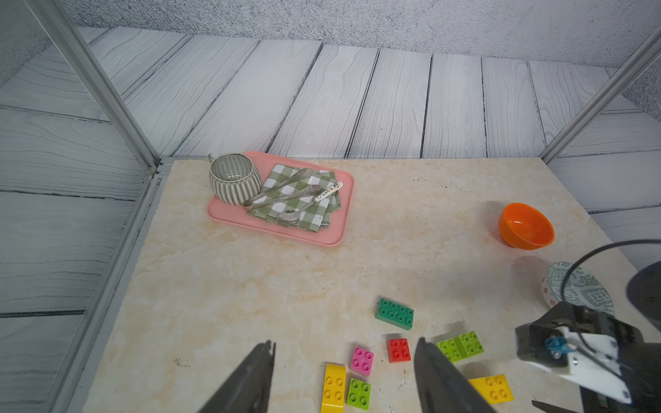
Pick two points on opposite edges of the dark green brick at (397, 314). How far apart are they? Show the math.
Actual span ≈ 6.2 cm
Edge pixels: (378, 307), (412, 320)
Span in pixels = √((412 − 378)² + (320 − 307)²) = 36 px
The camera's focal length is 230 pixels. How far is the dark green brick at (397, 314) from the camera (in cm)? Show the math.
Distance = focal length × actual span / span in pixels = 230 × 6.2 / 36 = 39.6 cm
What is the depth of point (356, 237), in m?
0.504
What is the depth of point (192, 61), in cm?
44.3
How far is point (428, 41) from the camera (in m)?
0.477
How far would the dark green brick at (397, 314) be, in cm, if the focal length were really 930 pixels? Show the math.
Distance = focal length × actual span / span in pixels = 930 × 6.2 / 36 = 160.2 cm
